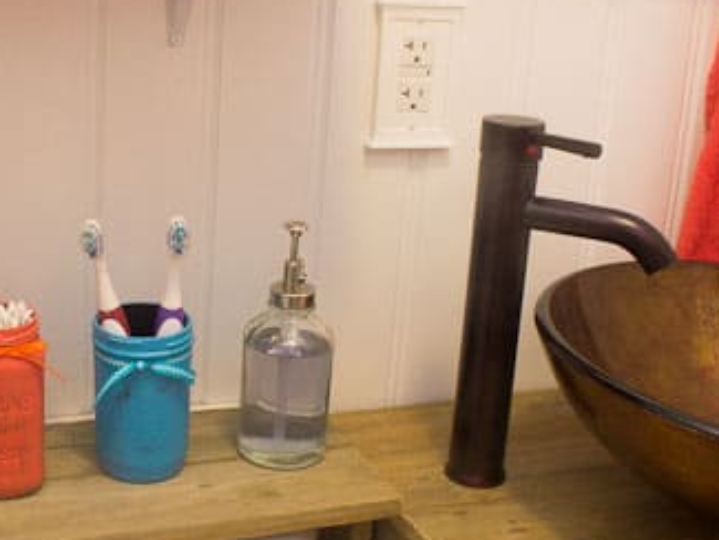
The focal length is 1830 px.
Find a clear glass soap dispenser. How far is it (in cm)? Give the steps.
Pixel: (286, 372)
Edge pixels: (279, 468), (297, 222)
Apparent size = √((297 − 279)² + (468 − 222)²) = 247 px
Real size ≈ 19.9 cm
Distance from the camera = focal length × real size / apparent size = 1830 × 19.9 / 247 = 147.4 cm
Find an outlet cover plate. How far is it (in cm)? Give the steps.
Pixel: (412, 76)
Edge pixels: (403, 149), (421, 5)
Apparent size = √((421 − 403)² + (149 − 5)²) = 145 px
Real size ≈ 12.3 cm
Distance from the camera = focal length × real size / apparent size = 1830 × 12.3 / 145 = 155.2 cm
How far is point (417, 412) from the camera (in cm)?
164.2
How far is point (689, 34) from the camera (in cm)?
164.4
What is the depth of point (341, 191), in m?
1.58
